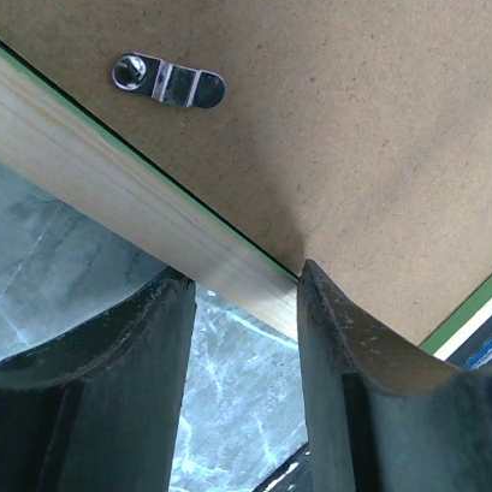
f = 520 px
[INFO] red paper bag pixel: not found
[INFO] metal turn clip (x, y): <170, 81>
